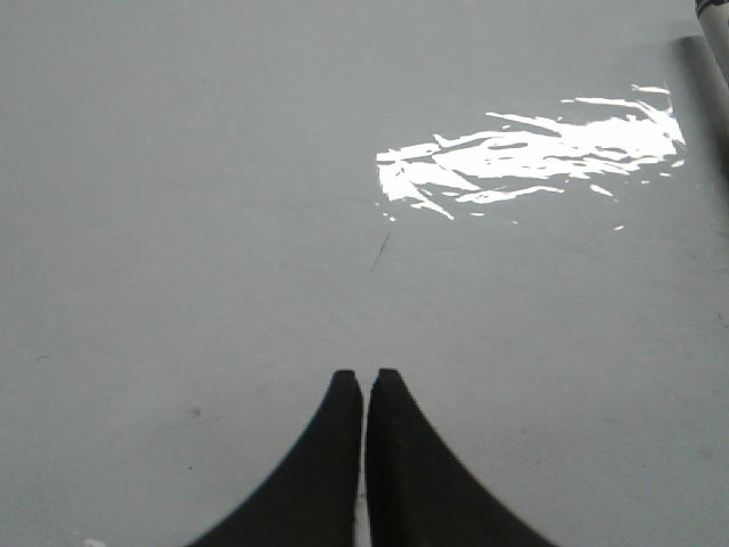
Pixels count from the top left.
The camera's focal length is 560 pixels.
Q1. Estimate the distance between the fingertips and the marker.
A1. 208 millimetres, roughly.

